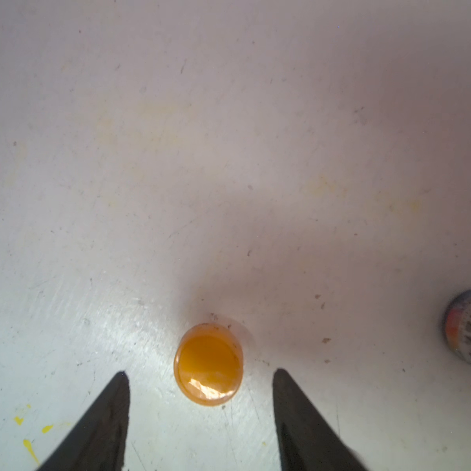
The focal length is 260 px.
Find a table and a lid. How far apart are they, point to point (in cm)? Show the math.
Table: pixel (207, 163), depth: about 13.3 cm
Lid: pixel (209, 366), depth: about 12.0 cm
Gap across the image: about 8.9 cm
Depth gap = 13.3 - 12.0 = 1.3 cm
Straight-line distance = sqrt(gap across the image^2 + depth gap^2) = sqrt(8.9^2 + 1.3^2) = 9.0 cm
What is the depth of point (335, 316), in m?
0.13
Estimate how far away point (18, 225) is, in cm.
14.5
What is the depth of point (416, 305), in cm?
12.3
